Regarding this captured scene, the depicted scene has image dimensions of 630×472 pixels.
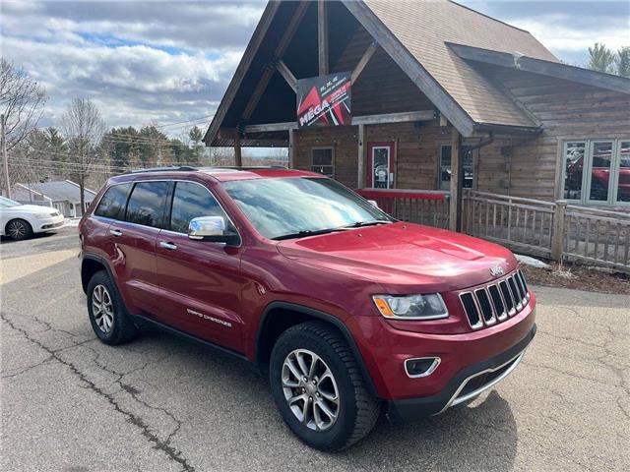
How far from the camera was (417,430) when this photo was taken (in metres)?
3.18

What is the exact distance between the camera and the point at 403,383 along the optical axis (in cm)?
262

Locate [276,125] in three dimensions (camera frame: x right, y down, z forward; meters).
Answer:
(-1.06, -3.02, 12.91)

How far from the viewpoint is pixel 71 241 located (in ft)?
42.1

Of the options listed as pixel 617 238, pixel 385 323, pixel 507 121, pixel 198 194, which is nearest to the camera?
pixel 385 323

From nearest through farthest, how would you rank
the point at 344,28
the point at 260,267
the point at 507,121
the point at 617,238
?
1. the point at 260,267
2. the point at 617,238
3. the point at 507,121
4. the point at 344,28

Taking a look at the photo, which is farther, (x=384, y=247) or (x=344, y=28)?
(x=344, y=28)

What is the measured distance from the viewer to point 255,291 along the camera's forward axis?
10.6 feet

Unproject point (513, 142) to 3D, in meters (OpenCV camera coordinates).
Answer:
(4.63, -2.19, 11.03)

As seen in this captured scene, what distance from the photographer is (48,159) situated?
59.7 metres

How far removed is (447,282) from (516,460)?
3.87 feet

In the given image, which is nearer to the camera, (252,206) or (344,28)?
(252,206)

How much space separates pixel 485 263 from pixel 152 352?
10.8 ft

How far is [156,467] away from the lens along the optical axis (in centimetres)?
285

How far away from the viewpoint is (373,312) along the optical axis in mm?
2660

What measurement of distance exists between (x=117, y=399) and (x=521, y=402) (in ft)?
10.1

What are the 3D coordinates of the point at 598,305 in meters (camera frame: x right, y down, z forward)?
(3.57, 0.88, 5.97)

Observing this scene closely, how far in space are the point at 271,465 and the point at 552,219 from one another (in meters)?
7.26

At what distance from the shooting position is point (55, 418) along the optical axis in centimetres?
345

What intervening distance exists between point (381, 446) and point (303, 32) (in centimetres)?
1161

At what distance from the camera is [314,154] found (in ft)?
52.4

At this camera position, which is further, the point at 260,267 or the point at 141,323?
the point at 141,323

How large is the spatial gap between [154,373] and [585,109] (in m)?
9.96
